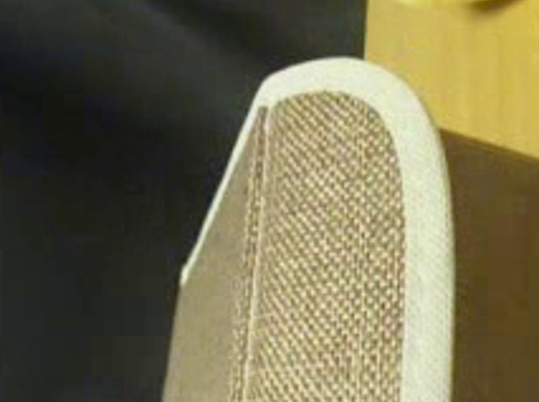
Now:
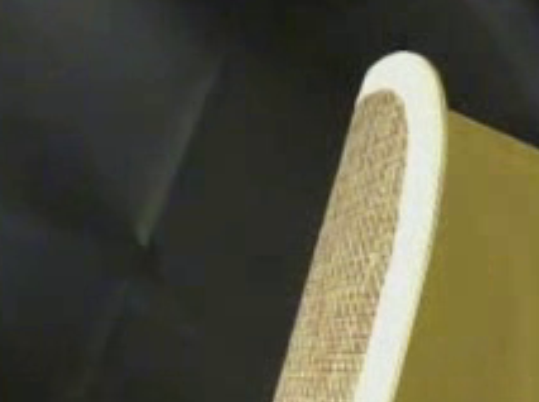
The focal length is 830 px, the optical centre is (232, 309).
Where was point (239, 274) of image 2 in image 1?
[5, 333]
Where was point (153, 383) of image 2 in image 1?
out of view
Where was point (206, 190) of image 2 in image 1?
out of view
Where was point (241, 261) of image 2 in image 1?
[5, 323]
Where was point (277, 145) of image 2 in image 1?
[14, 222]
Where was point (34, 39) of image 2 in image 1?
out of view
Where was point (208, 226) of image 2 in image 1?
out of view
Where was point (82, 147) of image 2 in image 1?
out of view
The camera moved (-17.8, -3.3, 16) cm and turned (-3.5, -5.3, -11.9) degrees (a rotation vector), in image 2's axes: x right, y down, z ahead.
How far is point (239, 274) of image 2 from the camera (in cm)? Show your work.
In image 1: (5, 333)
Lens distortion: too large to triangulate
Depth by eye: about 80.0 cm
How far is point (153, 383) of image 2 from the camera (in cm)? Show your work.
In image 1: out of view, so can't triangulate
Depth by eye: about 79.4 cm
